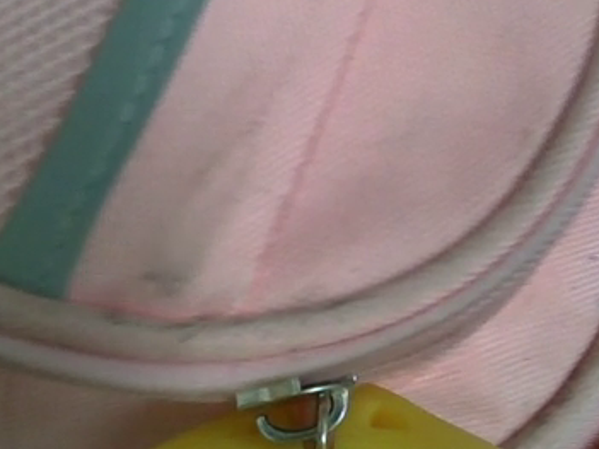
The spot at pixel (350,432) and the spot at pixel (587,332): which is further from the camera? spot at pixel (587,332)
How far is the spot at pixel (598,344) from me, looking through this camera, in cm? 10.7
So how far away from us is the spot at pixel (517,422) in this picture, in cm? 10.5
What's the depth of the spot at pixel (572,253) in this frame, in cm? 10.5
Need depth of the spot at pixel (162,422) from the camera. (in cm) 8.7
the depth at the spot at pixel (524,347), in cm? 10.3
how far between the spot at pixel (517,422) and the spot at pixel (598,344)
(in cm) 1.8
